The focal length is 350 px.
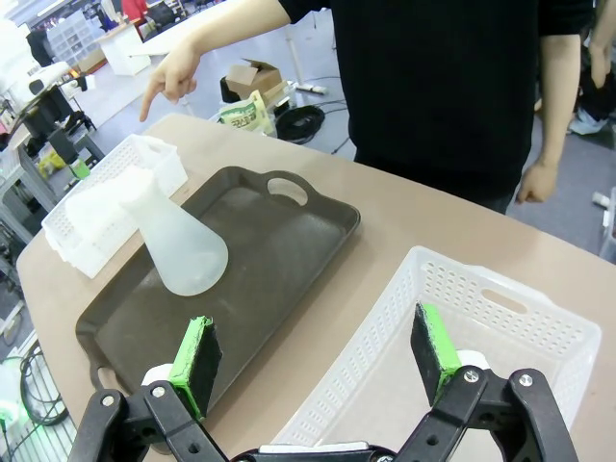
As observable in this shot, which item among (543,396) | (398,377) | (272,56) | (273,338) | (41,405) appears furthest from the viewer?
(272,56)

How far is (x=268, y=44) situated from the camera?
363.0 centimetres

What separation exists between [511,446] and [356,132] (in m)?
0.589

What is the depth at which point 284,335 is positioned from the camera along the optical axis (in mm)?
395

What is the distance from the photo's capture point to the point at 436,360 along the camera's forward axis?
10.2cm

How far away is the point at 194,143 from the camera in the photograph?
0.724m

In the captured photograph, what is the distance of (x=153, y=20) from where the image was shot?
427.8 cm

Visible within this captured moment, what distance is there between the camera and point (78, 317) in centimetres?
49.3

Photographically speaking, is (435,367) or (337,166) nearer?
(435,367)

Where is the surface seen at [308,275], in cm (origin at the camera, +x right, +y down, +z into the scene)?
(-0.2, 4.5, 43.8)

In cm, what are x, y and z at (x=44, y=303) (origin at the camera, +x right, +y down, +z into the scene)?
(-52.0, 12.5, 53.6)

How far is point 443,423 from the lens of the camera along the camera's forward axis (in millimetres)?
74

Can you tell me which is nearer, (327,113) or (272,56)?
(327,113)

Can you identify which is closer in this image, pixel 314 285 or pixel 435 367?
pixel 435 367

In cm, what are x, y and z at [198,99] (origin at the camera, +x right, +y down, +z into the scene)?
(-107.2, -135.3, 306.9)

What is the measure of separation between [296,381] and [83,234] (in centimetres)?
48.8

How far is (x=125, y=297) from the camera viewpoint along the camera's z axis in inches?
19.21

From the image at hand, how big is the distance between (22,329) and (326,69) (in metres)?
3.095

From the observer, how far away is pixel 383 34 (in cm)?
41.7

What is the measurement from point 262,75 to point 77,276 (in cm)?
190.3

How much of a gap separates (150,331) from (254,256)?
0.601 ft

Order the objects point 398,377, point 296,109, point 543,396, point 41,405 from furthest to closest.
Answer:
point 296,109 → point 41,405 → point 398,377 → point 543,396

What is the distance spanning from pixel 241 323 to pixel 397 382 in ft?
0.658
